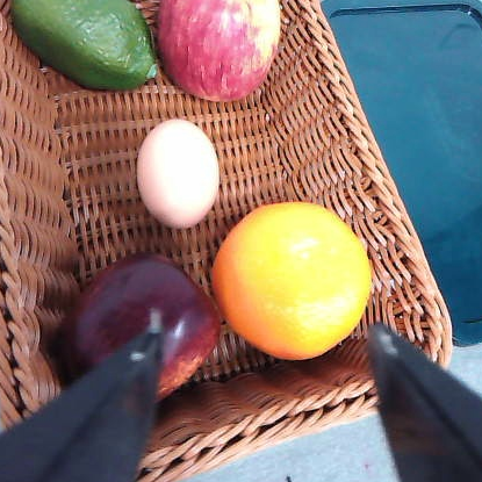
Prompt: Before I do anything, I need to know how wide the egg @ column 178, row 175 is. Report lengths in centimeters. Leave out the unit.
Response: 4.2

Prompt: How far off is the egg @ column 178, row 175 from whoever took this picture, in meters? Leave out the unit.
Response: 0.266

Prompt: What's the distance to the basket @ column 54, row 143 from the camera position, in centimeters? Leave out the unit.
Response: 29.4

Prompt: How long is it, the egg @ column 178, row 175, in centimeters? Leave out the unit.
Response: 5.9

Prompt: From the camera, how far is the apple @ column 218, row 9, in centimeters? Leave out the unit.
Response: 27.8

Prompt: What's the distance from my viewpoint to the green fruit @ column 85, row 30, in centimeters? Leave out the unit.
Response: 27.9

